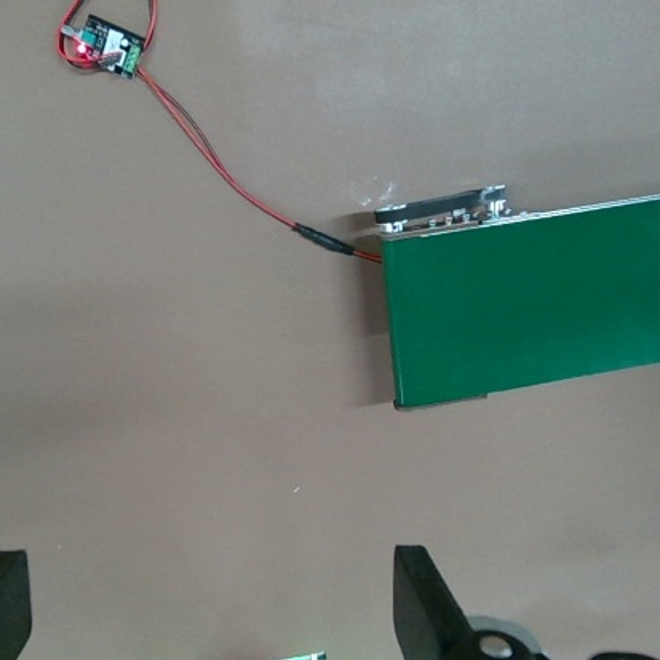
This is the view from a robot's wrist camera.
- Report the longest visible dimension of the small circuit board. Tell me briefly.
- The actual length of the small circuit board is close to 5.2 cm.
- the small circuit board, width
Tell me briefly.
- The real width of the small circuit board is roughly 3.5 cm.
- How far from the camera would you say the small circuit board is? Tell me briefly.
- The small circuit board is at a depth of 50.6 cm.
